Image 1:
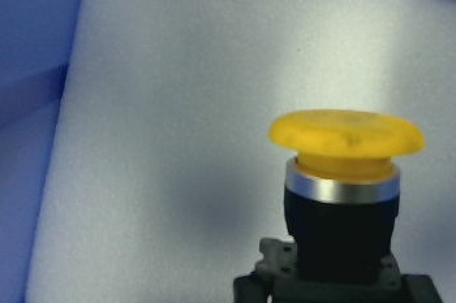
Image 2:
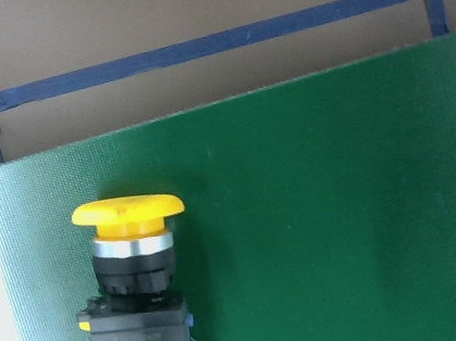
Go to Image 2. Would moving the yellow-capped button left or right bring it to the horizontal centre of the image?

Right.

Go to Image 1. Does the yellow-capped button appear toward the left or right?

Right.

